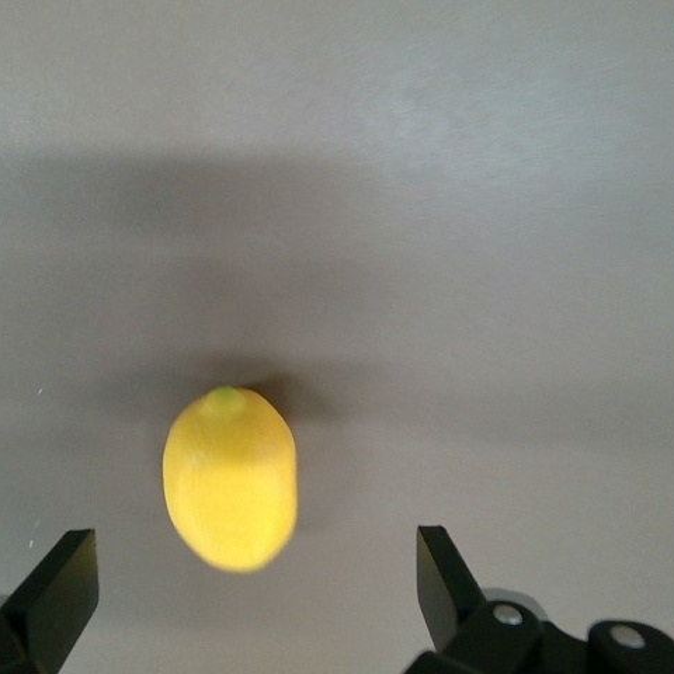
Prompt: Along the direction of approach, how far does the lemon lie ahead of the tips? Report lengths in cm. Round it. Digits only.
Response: 6

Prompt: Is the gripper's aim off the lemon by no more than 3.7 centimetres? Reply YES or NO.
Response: YES

